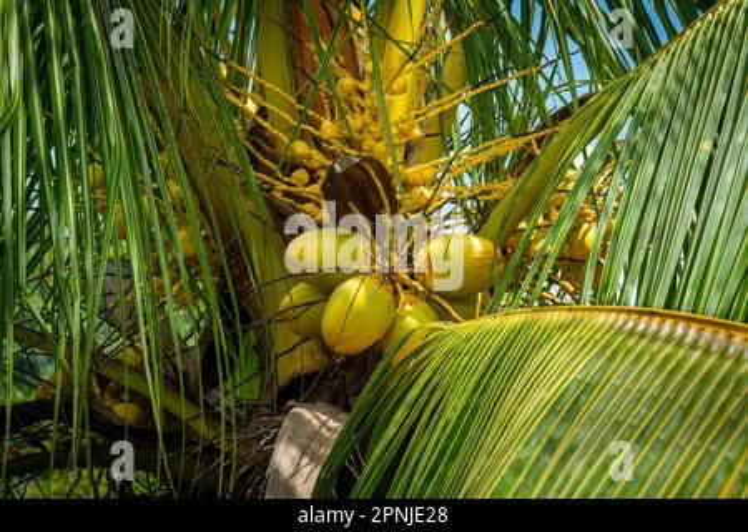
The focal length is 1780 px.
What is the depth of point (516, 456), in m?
3.239
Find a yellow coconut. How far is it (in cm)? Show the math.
Position in the image: (324, 256)
Edges: (285, 260), (366, 255)
Size in pixels = √((366 − 285)² + (260 − 255)²) = 81 px
Physical size ≈ 21.0 cm
Distance = focal length × physical size / size in pixels = 1780 × 21.0 / 81 = 461.5 cm
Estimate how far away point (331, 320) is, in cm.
452.0
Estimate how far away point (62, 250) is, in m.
4.084
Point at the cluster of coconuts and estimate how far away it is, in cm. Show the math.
Position in the image: (374, 295)
Edges: (281, 301), (491, 280)
Size in pixels = √((491 − 281)² + (301 − 280)²) = 211 px
Physical size ≈ 54.0 cm
Distance = focal length × physical size / size in pixels = 1780 × 54.0 / 211 = 455.5 cm
